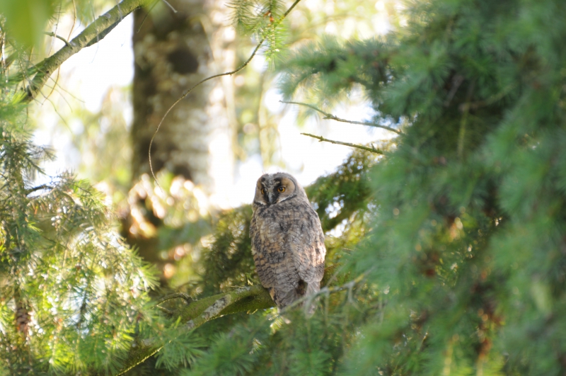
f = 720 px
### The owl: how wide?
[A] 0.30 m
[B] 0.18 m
[B]

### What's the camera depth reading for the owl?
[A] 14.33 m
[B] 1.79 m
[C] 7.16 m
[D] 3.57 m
[B]

